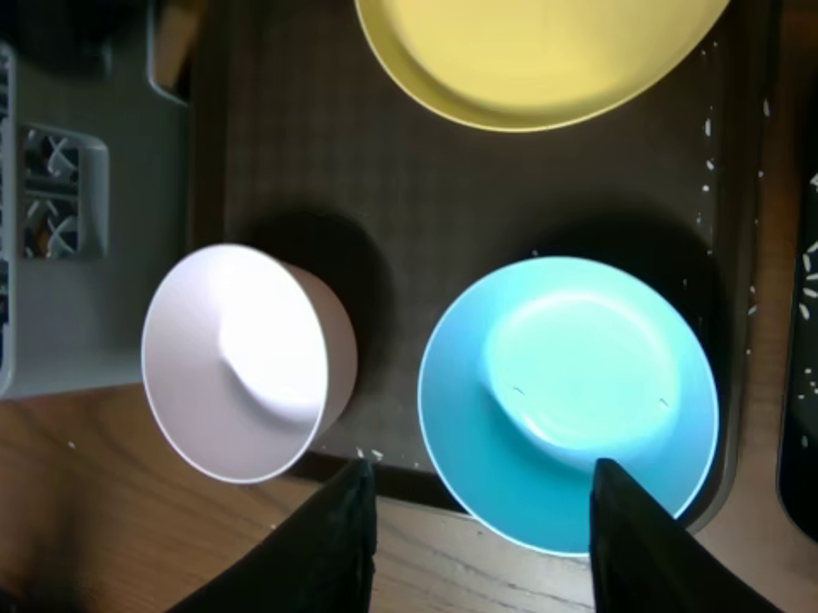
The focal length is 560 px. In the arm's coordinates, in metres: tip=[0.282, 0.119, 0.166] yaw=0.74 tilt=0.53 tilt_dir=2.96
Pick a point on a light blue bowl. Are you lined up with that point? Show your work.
Light blue bowl: at (566, 372)
Going straight down, the gripper lands at: (602, 375)
Offset right in the picture ≈ -0.016 m
Offset up in the picture ≈ 0.001 m
Picture right, in the arm's axes = (cos(yaw), sin(yaw)) = (cos(0.74), sin(0.74)) = (0.738, 0.674)
Picture up, in the arm's axes = (-sin(yaw), cos(yaw)) = (-0.674, 0.738)
Move = offset right × picture right + offset up × picture up = -0.016 × (0.738, 0.674) + 0.001 × (-0.674, 0.738) = (-0.012, -0.010) m
Goal = tip + move = (0.282, 0.119) + (-0.012, -0.010) = (0.270, 0.109) m
Distance to move = √((-0.012)² + (-0.010)²) = 0.016 m
Lined up (within 0.02 m)? 0.016 < 0.02, so yes
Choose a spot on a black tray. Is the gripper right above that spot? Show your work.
Black tray: at (396, 198)
Going straight down, the gripper lands at: (602, 375)
Offset right in the picture ≈ -0.107 m
Offset up in the picture ≈ 0.088 m
Picture right, in the arm's axes = (cos(yaw), sin(yaw)) = (cos(0.74), sin(0.74)) = (0.738, 0.674)
Picture up, in the arm's axes = (-sin(yaw), cos(yaw)) = (-0.674, 0.738)
Move = offset right × picture right + offset up × picture up = -0.107 × (0.738, 0.674) + 0.088 × (-0.674, 0.738) = (-0.138, -0.007) m
Goal = tip + move = (0.282, 0.119) + (-0.138, -0.007) = (0.144, 0.112) m
Distance to move = √((-0.138)² + (-0.007)²) = 0.138 m
Lined up (within 0.02 m)? 0.138 ≥ 0.02, so no
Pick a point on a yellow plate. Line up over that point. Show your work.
Yellow plate: at (512, 65)
Going straight down, the gripper lands at: (602, 375)
Offset right in the picture ≈ -0.043 m
Offset up in the picture ≈ 0.147 m
Picture right, in the arm's axes = (cos(yaw), sin(yaw)) = (cos(0.74), sin(0.74)) = (0.738, 0.674)
Picture up, in the arm's axes = (-sin(yaw), cos(yaw)) = (-0.674, 0.738)
Move = offset right × picture right + offset up × picture up = -0.043 × (0.738, 0.674) + 0.147 × (-0.674, 0.738) = (-0.131, 0.080) m
Goal = tip + move = (0.282, 0.119) + (-0.131, 0.080) = (0.151, 0.199) m
Distance to move = √((-0.131)² + 0.080²) = 0.153 m
Lined up already (within 0.02 m)? 0.153 ≥ 0.02, so no
